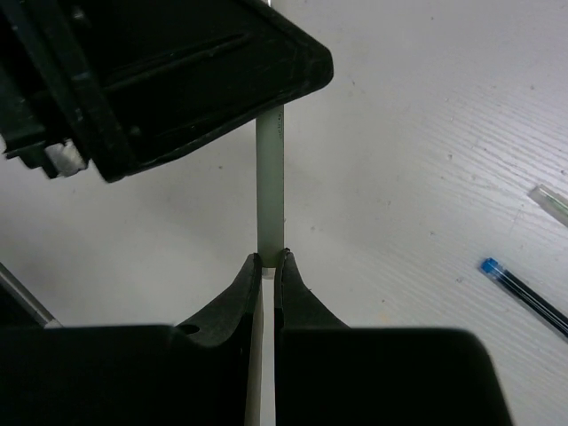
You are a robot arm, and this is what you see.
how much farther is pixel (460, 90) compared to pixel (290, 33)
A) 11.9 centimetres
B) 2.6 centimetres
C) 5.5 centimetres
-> A) 11.9 centimetres
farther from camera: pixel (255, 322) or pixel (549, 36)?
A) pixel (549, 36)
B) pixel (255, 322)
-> A) pixel (549, 36)
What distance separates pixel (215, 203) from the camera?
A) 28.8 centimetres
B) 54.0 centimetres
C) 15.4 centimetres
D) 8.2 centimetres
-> A) 28.8 centimetres
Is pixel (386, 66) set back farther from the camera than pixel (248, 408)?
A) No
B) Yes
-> B) Yes
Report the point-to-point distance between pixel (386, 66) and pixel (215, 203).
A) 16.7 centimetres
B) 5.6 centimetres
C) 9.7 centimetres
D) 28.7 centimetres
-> A) 16.7 centimetres
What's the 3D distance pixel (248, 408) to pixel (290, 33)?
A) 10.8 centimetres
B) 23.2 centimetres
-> A) 10.8 centimetres
